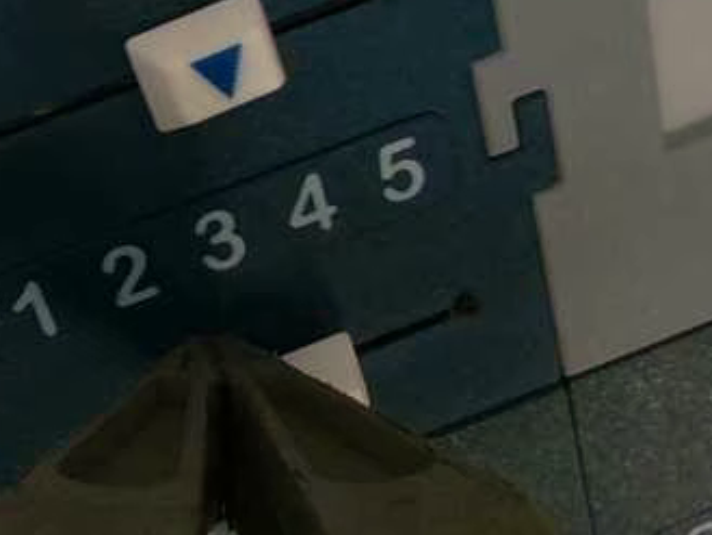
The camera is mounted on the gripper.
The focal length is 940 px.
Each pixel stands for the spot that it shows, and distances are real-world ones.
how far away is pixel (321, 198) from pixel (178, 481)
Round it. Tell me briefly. As the crow flies, pixel (178, 481) to pixel (321, 198) is 7 centimetres.
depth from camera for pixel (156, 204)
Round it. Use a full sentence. From the viewpoint of this photo, pixel (156, 204) is 14 centimetres away.
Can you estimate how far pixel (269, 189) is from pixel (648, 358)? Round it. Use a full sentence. Measured point to point, pixel (648, 358) and pixel (269, 189) are 8 centimetres apart.
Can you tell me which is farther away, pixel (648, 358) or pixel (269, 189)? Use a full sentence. Depth comparison of pixel (648, 358) and pixel (269, 189): the farther is pixel (648, 358).
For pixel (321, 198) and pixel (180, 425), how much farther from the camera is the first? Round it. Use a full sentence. Along the depth axis, pixel (321, 198) lies beyond pixel (180, 425) by 4 centimetres.
